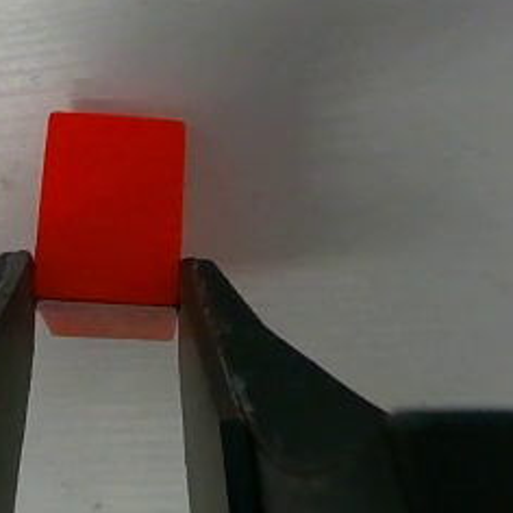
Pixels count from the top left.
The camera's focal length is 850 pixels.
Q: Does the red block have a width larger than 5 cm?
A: nope
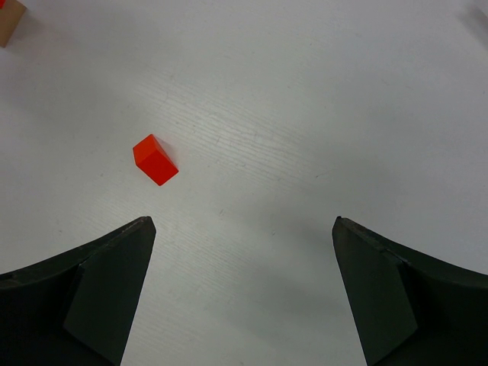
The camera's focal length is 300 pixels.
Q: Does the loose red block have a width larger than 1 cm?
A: yep
